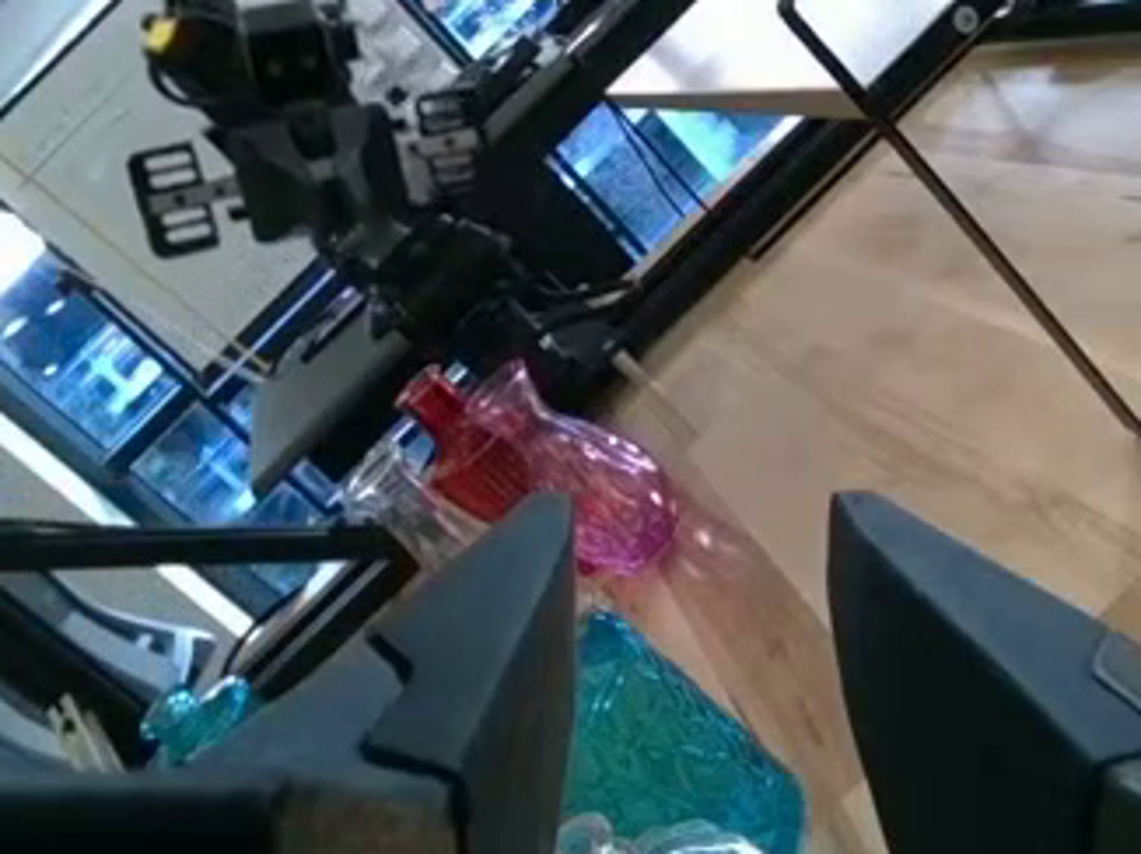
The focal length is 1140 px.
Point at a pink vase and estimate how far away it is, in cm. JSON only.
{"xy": [512, 449], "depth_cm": 55.8}
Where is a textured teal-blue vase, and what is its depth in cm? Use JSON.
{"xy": [670, 764], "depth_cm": 32.3}
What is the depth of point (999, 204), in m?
0.555
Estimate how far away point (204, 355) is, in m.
3.460
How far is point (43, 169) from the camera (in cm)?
333.8
